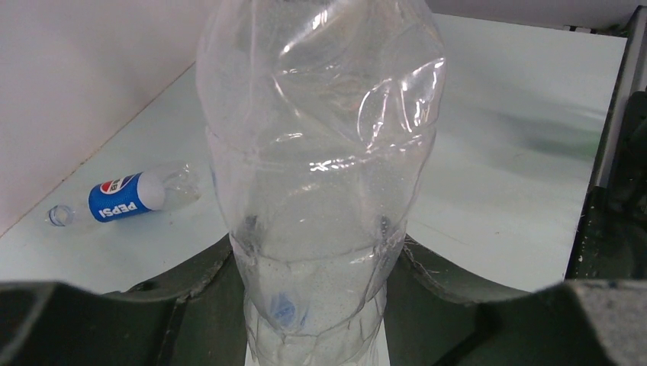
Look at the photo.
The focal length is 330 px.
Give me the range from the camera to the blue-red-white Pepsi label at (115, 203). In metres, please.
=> I'd say 0.438 metres.
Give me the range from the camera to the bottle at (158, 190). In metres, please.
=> I'd say 0.448 metres.
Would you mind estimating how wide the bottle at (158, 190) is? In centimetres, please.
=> Close to 5.5 centimetres.
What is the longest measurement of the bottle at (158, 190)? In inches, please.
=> Somewhere around 8.7 inches.
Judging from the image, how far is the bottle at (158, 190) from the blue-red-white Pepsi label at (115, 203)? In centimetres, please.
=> Straight line: 5.7 centimetres.
